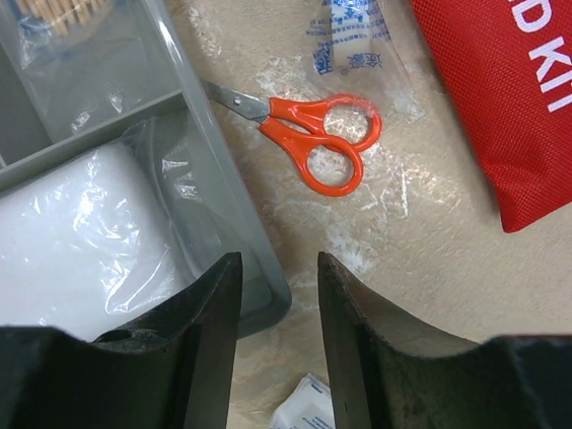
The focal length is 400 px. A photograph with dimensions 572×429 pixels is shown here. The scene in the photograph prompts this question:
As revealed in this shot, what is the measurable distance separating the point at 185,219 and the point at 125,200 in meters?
0.031

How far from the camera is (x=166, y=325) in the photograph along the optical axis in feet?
0.263

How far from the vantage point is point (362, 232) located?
176 mm

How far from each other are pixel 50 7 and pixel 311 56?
0.347 ft

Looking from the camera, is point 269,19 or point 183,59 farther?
point 269,19

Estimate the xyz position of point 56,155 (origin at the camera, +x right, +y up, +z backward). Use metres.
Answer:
(-0.080, 0.020, -0.137)

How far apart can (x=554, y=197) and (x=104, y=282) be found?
176mm

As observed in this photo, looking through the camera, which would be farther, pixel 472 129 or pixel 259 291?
pixel 259 291

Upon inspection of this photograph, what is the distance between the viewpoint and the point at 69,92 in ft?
0.529

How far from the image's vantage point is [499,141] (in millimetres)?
151

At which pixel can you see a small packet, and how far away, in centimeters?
[304,426], 18.4 centimeters

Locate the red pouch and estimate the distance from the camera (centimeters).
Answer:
(517,76), 14.2 centimeters

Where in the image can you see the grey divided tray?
[223,177]

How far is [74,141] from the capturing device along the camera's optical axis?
134mm

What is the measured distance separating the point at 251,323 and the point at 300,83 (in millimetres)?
103

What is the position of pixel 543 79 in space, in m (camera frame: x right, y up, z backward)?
(0.091, 0.048, -0.141)

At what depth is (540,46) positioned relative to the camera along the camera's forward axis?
0.455 ft

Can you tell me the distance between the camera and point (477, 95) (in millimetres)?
148

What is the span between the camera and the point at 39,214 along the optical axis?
14.3cm

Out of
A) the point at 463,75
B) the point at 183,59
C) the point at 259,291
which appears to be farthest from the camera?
the point at 259,291
